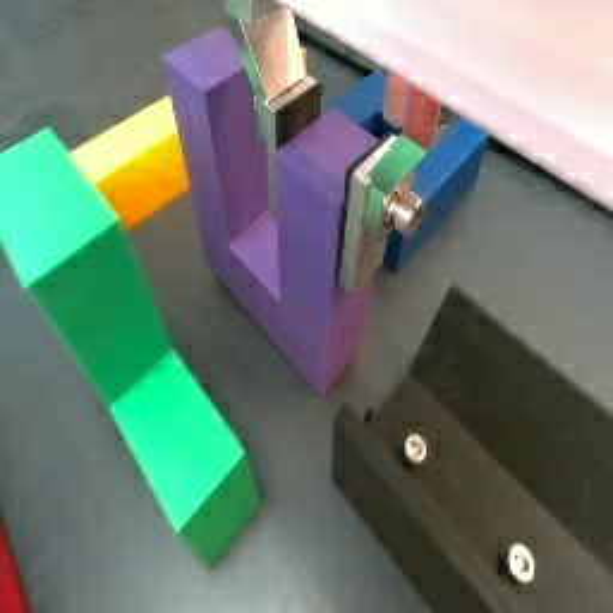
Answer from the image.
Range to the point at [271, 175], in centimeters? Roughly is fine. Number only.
16

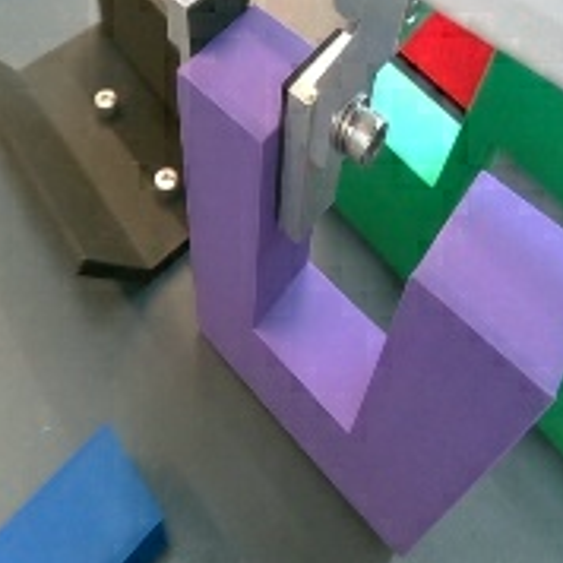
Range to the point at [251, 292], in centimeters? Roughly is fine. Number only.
16

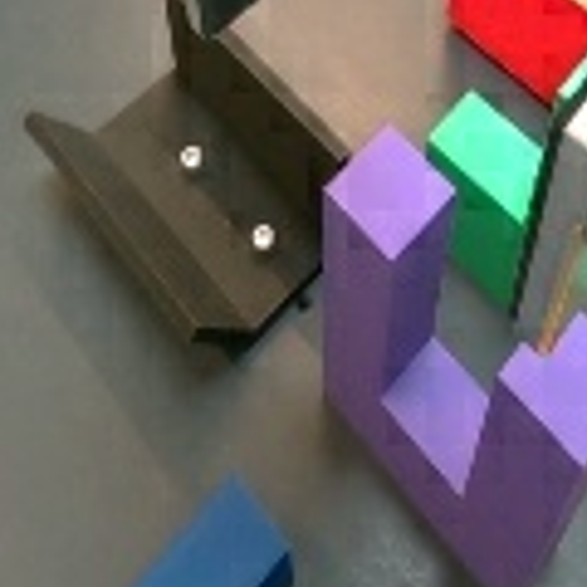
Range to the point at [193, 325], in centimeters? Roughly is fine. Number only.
29

